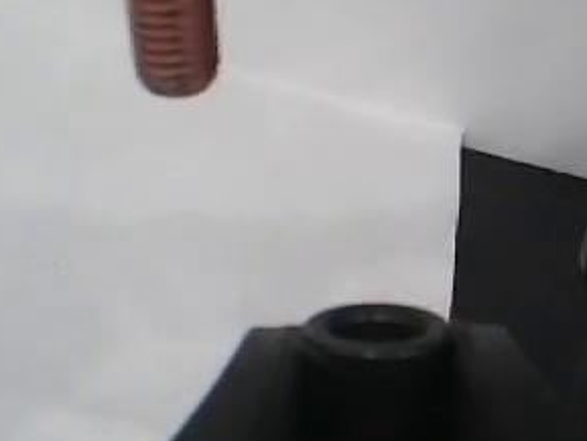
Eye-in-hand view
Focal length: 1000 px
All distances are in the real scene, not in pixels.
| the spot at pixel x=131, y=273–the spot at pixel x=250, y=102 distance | 21.9 centimeters |
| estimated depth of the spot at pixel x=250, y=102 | 73.2 centimeters |
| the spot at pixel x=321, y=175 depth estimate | 66.7 centimeters |
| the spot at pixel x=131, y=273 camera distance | 55.3 centimeters |
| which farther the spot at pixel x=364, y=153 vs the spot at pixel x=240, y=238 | The spot at pixel x=364, y=153 |
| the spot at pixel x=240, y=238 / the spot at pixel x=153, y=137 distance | 11.7 centimeters |
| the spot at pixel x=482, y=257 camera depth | 63.0 centimeters |
